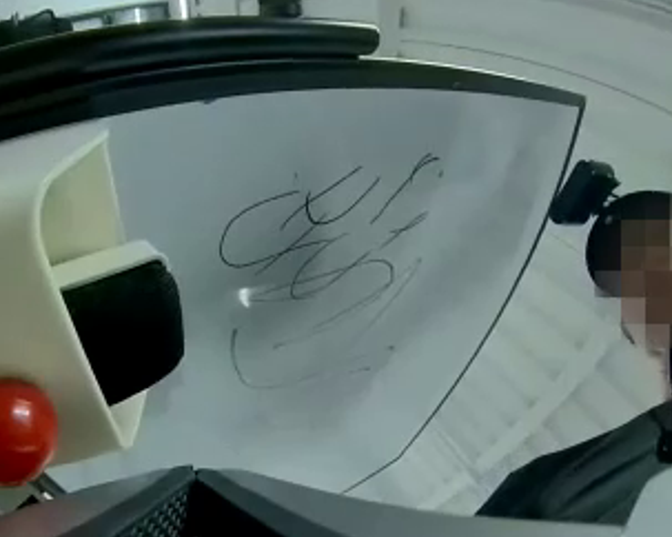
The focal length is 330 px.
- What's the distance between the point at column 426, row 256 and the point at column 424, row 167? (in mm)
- ~124 mm.
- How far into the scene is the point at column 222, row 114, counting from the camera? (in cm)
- ~16.5 cm.
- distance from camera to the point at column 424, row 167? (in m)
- ~0.311 m.
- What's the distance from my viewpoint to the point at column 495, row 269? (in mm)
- ~611 mm.
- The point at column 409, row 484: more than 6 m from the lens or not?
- No.
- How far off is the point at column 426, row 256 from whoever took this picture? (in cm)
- ~40.8 cm.
